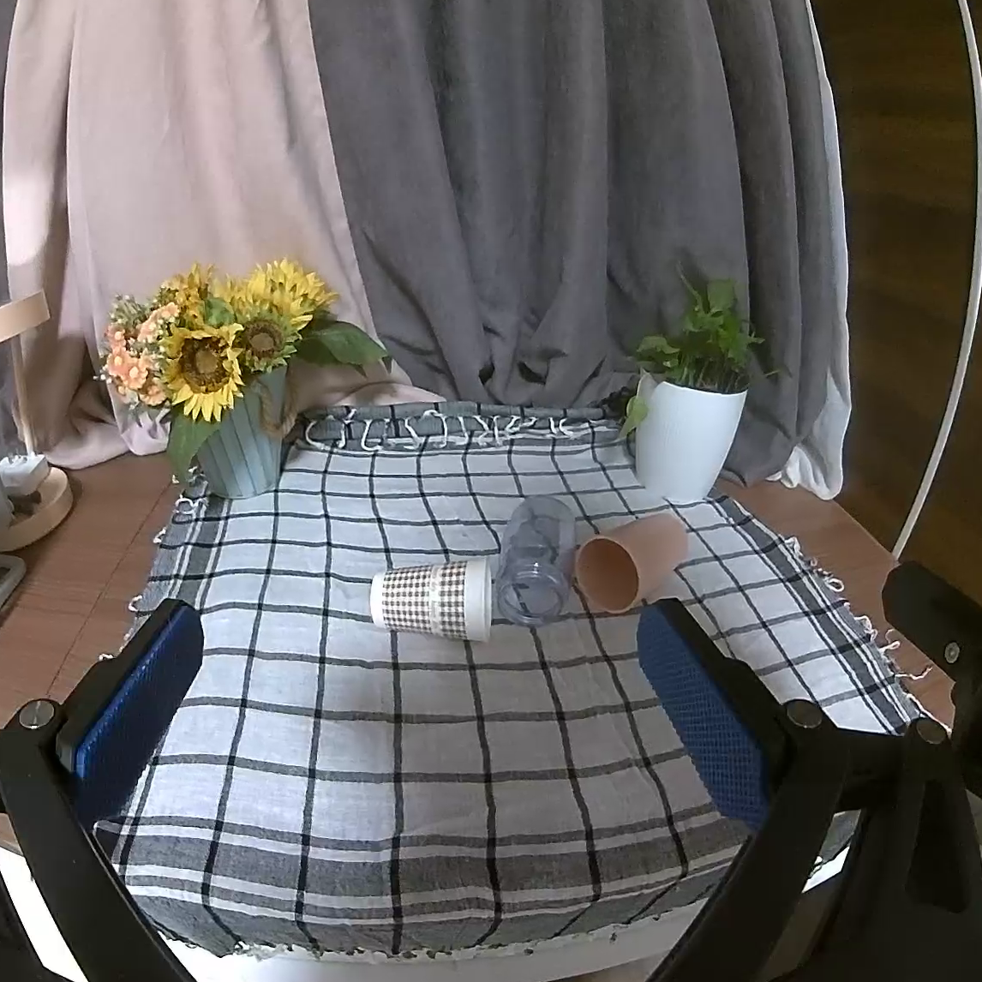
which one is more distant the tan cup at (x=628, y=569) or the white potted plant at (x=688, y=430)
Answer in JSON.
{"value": "white potted plant"}
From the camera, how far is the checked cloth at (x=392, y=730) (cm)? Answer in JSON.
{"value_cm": 34.7}
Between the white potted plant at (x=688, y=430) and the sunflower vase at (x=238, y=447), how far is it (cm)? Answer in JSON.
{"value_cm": 52.9}
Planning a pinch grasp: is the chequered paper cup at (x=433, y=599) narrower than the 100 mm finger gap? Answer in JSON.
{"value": true}
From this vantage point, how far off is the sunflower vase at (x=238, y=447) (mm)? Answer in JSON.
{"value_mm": 591}
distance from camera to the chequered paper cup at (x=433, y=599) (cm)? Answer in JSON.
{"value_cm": 40.5}
